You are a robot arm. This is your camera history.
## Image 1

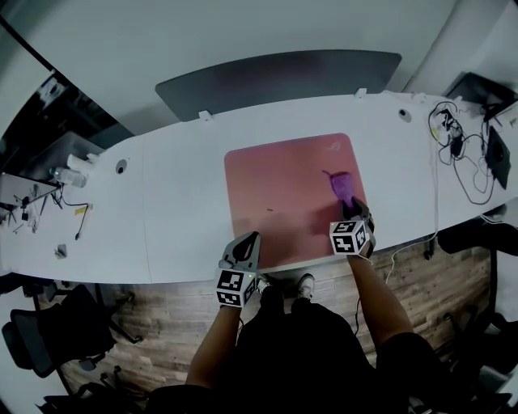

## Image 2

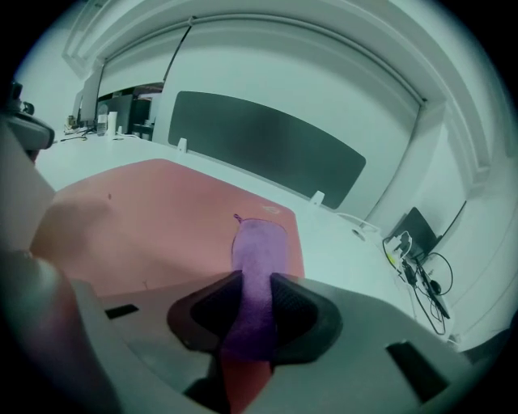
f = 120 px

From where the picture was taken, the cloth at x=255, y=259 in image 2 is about 11.0 cm away.
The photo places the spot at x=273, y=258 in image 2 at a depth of 11.4 cm.
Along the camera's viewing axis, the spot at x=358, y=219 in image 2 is 42.8 cm out.
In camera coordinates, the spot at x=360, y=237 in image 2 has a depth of 35.9 cm.
